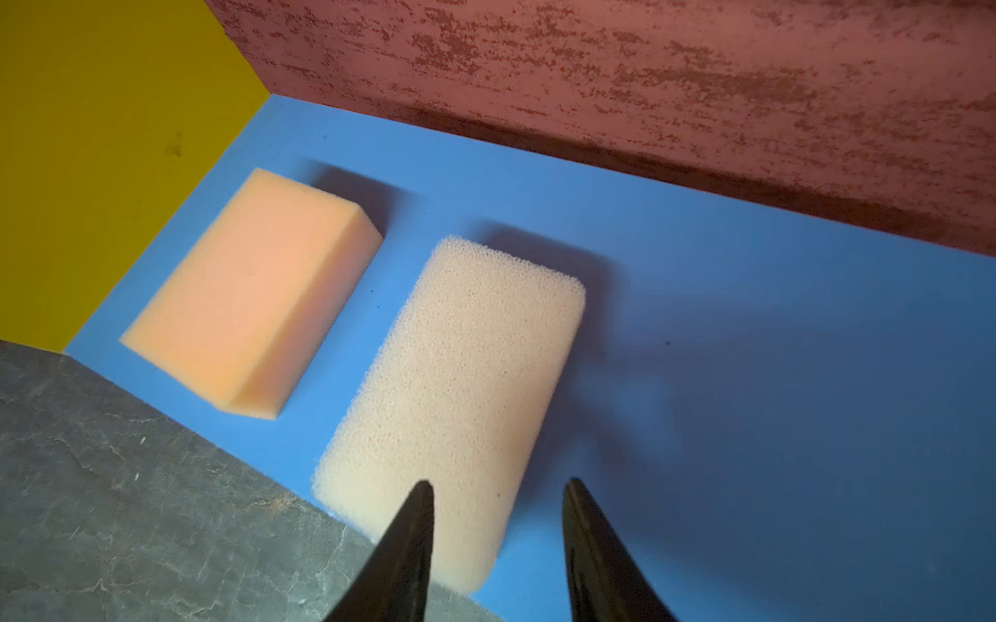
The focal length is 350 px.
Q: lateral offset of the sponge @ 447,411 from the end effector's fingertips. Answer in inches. 0.6 to the left
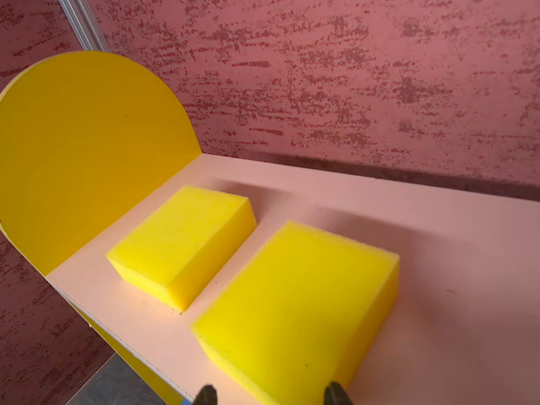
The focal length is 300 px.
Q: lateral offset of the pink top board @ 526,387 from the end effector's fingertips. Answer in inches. 4.3 to the right
